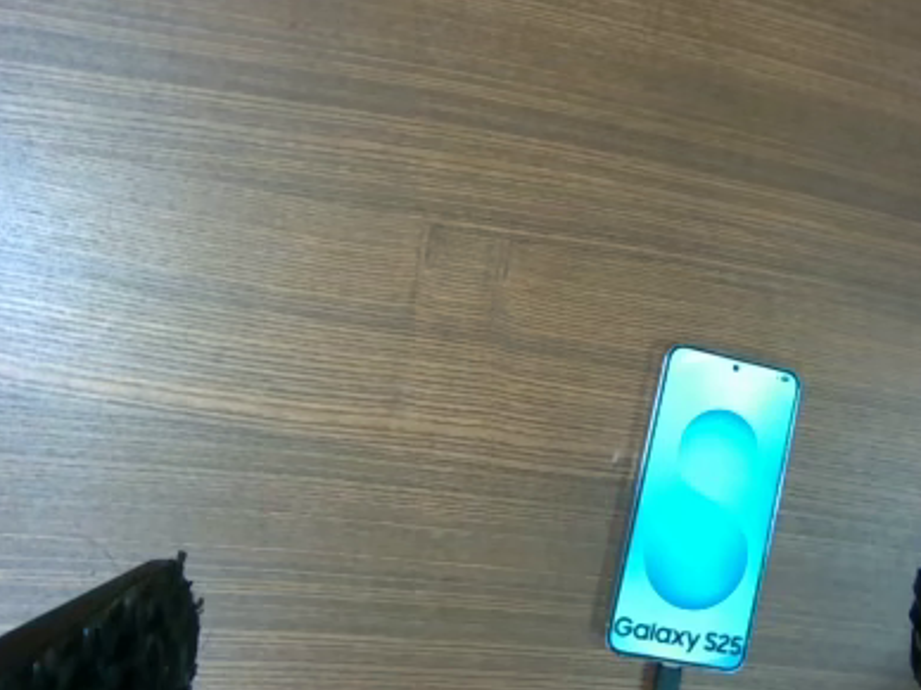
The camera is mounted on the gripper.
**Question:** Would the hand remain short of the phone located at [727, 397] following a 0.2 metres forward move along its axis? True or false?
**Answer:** true

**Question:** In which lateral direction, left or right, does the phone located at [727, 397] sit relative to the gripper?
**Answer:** I'm going with right.

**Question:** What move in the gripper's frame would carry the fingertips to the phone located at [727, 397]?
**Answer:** Shift 0.076 metres right, 0.116 metres down and 0.248 metres forward.

